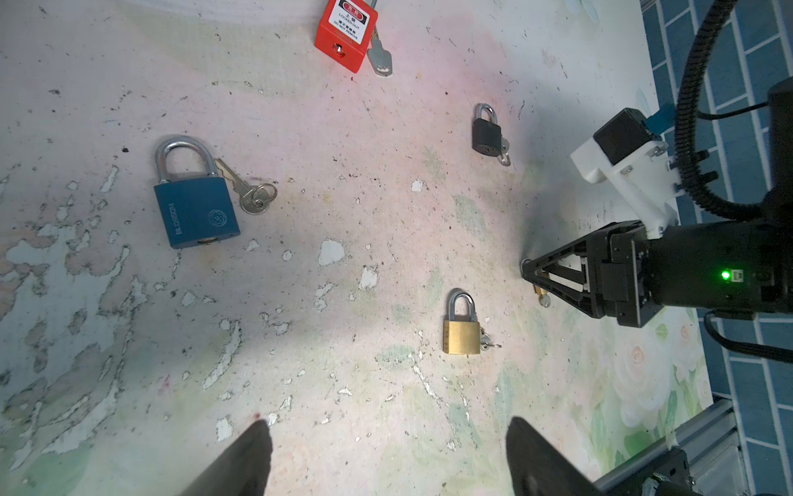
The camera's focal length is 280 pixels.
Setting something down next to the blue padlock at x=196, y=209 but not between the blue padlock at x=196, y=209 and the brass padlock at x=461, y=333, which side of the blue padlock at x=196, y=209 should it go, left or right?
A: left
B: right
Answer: A
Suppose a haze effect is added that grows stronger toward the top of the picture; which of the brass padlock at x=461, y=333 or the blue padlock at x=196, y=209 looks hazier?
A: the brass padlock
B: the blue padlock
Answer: B
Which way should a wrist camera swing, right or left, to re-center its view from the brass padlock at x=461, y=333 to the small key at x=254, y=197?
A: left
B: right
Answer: A
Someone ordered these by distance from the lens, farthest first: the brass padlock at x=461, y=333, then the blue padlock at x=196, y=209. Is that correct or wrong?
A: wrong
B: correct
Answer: B
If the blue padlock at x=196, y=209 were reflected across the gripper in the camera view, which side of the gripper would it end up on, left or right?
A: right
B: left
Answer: A
